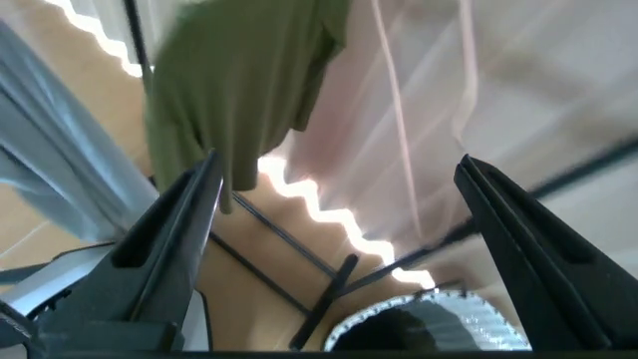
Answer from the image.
pixel [248, 254] depth:
1.076 meters
distance pixel [248, 254] to pixel [228, 283]:
0.109 meters
range pixel [223, 265] to pixel [305, 285]:
0.276 meters
camera range to pixel [223, 265]:
1.042 meters
3D dist pixel [226, 220] to pixel [258, 270]:
0.200 meters
pixel [226, 220] depth (from camera):
1.103 meters
pixel [228, 283] depth:
1.027 meters
pixel [305, 285] distance to camera:
1.085 meters
